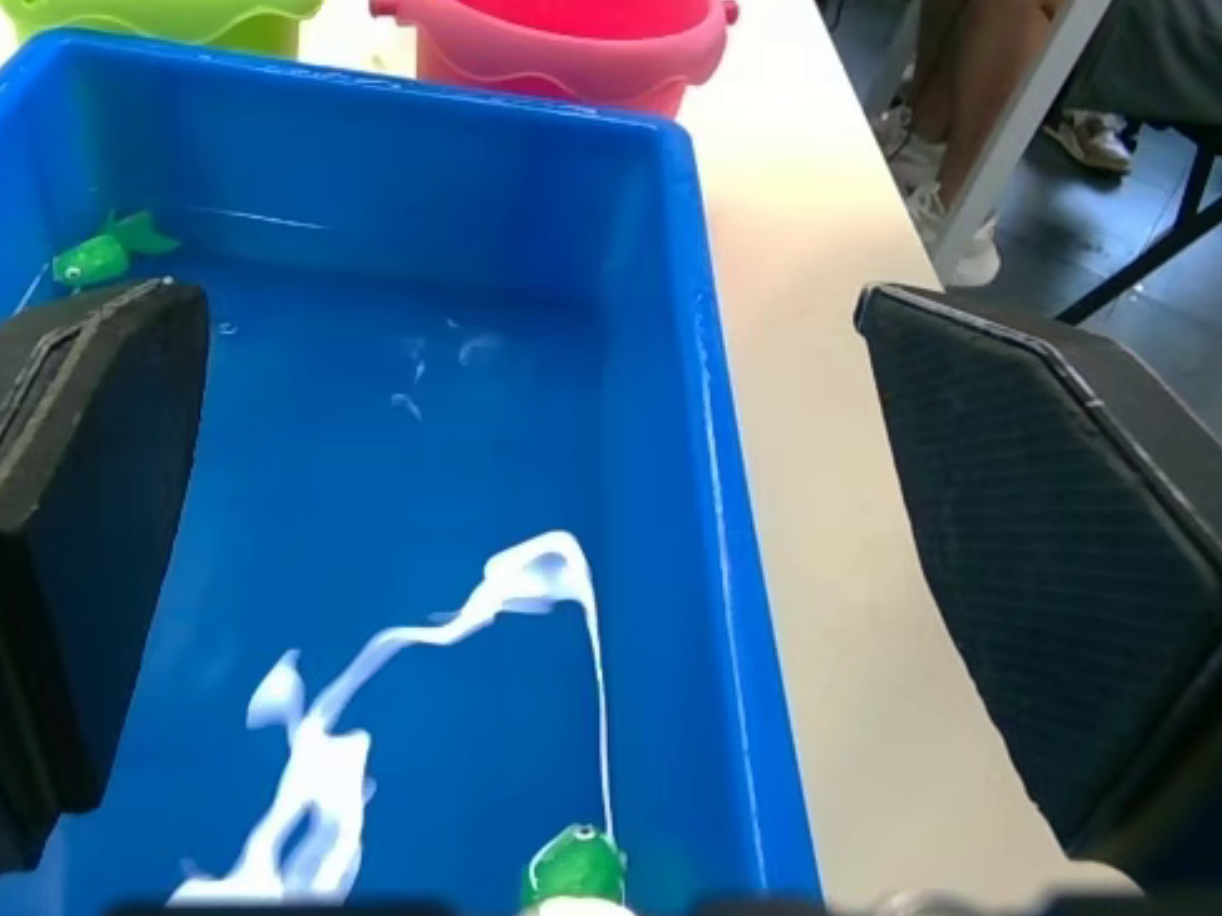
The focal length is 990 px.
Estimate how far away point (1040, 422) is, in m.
0.071
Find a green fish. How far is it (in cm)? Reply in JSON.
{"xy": [575, 864], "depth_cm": 18.6}
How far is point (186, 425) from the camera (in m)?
0.091
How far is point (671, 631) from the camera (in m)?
0.190
